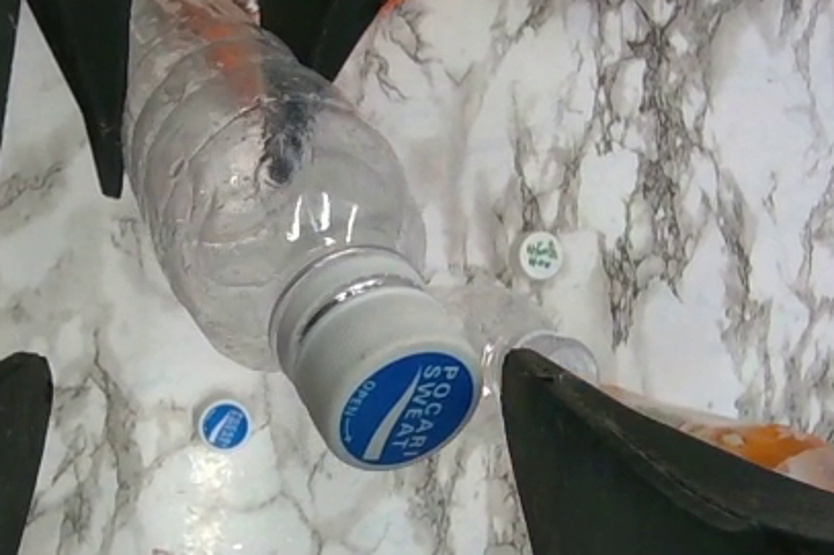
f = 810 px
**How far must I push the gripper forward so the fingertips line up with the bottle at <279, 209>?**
30 mm

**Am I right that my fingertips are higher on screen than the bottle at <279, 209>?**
no

